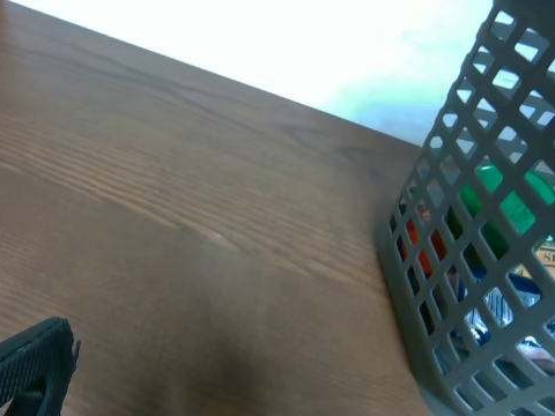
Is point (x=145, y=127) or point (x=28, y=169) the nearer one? point (x=28, y=169)
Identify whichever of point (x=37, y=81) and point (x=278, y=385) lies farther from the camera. point (x=37, y=81)
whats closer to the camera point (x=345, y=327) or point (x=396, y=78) point (x=345, y=327)
